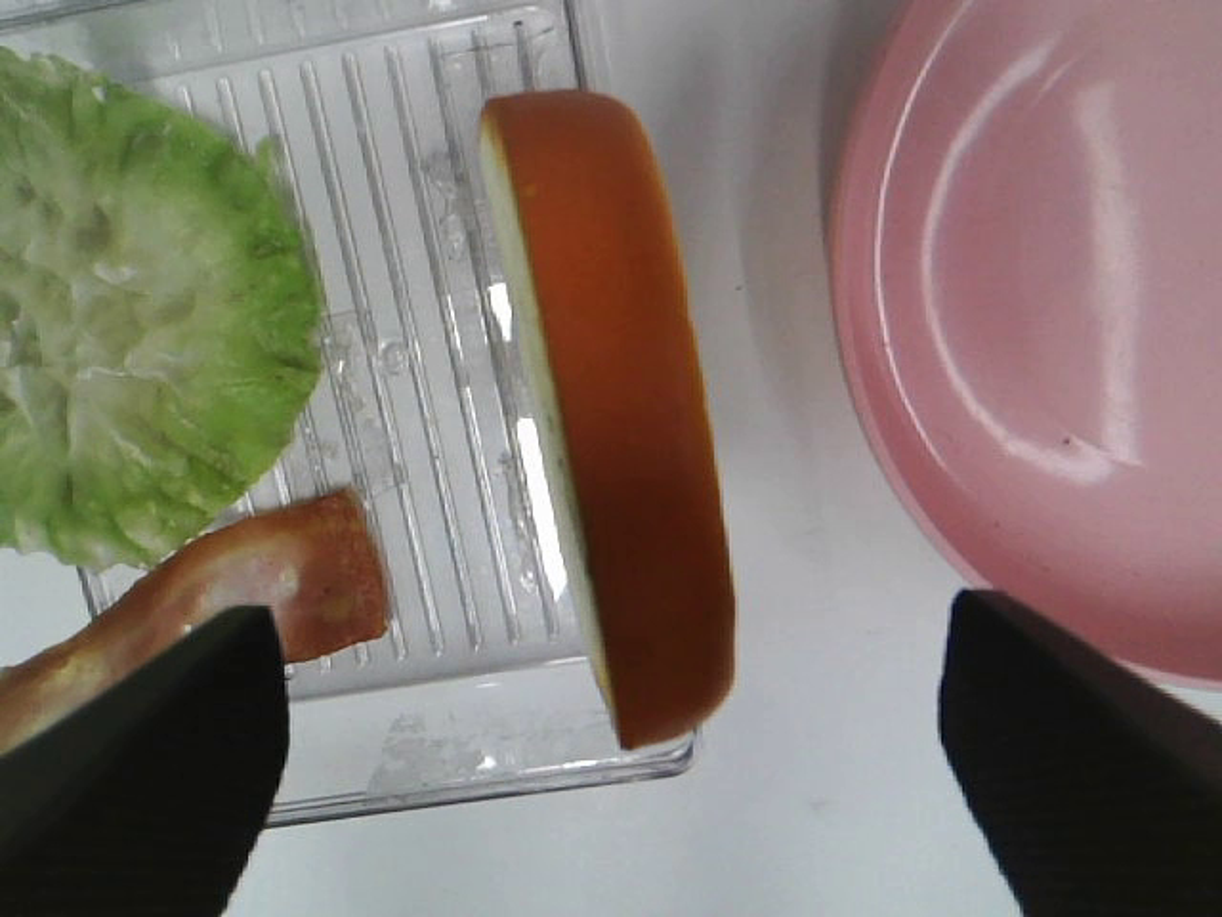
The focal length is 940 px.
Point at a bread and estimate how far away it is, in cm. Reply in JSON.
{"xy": [621, 402], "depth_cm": 11.2}
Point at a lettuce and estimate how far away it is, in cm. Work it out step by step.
Position in the image: (134, 344)
Edge pixels: (161, 102), (161, 558)
Apparent span = 558 - 102 = 456 px
Physical span: about 11.4 cm
Depth = focal length * physical span / apparent span = 940 * 11.4 / 456 = 23.5 cm
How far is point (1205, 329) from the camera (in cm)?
23.8
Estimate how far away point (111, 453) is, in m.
0.22
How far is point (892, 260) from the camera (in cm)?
23.0
